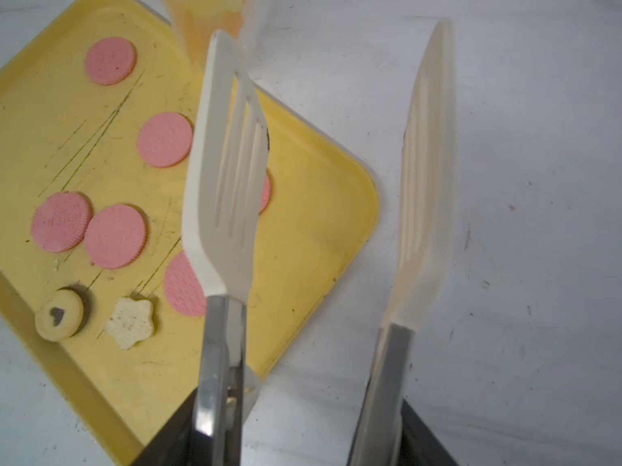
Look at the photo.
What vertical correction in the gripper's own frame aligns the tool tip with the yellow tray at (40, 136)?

2.5 inches up

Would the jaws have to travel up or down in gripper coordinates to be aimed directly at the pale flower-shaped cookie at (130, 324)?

Down

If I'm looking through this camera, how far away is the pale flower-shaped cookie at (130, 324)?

6.8 inches

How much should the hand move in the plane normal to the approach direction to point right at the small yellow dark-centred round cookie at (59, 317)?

6.0 inches to the left, 1.2 inches down

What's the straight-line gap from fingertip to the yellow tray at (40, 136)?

10.6 inches

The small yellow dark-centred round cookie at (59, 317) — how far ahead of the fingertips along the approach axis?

2.9 inches

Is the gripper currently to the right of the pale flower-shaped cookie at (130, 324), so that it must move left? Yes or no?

Yes

